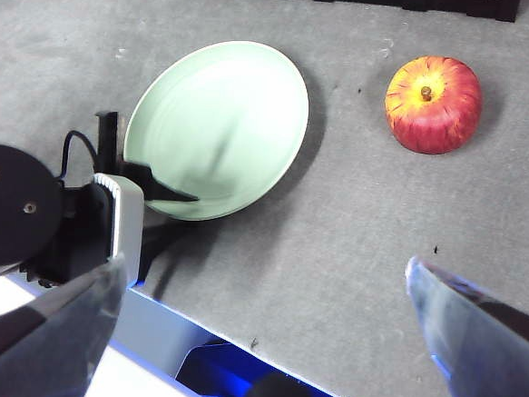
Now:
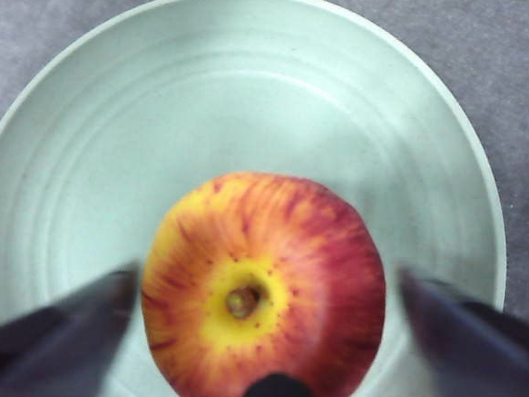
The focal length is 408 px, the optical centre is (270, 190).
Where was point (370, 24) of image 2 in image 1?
[258, 45]
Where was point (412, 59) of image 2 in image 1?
[273, 51]
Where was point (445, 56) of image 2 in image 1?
[296, 51]
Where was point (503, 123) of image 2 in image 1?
[320, 68]
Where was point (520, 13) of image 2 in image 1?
[323, 28]
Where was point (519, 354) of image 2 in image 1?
on the gripper
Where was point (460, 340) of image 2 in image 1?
on the gripper
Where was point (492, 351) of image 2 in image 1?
on the gripper
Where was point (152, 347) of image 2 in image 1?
on the gripper
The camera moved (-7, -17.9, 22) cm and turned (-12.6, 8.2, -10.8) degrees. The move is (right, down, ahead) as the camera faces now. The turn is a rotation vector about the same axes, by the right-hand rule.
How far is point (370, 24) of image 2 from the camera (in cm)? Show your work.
Same point in image 1: (258, 45)
Lens distortion: small
Corrected for the turn = (258, 45) rotated by (12.6, -8.2, 10.8) degrees = (235, -74)
Parallax in x = 235 - 370 = -135 px
Pixels from centre = 235 - 270 = -35 px
Depth = (focal length * move right - pixels from centre * move ahead) / parallax = (408 * (-7) - (-35) * 22) / (-135) = (-2856 - (-770)) / (-135) = -2086 / (-135) = 15.5 cm
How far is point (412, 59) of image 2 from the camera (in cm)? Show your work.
Same point in image 1: (273, 51)
Lens distortion: small
Corrected for the turn = (273, 51) rotated by (12.6, -8.2, 10.8) degrees = (250, -62)
Parallax in x = 250 - 412 = -162 px
Pixels from centre = 250 - 270 = -20 px
Depth = (focal length * move right - pixels from centre * move ahead) / parallax = (408 * (-7) - (-20) * 22) / (-162) = (-2856 - (-440)) / (-162) = -2416 / (-162) = 14.9 cm
